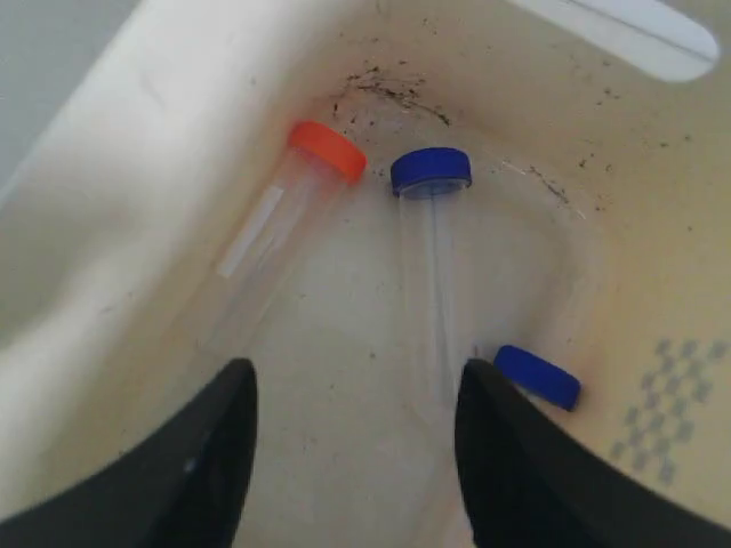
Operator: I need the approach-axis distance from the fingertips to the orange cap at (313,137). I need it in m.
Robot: approximately 0.138 metres
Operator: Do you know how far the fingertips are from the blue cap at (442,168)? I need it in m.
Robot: approximately 0.134 metres
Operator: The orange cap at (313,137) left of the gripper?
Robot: yes
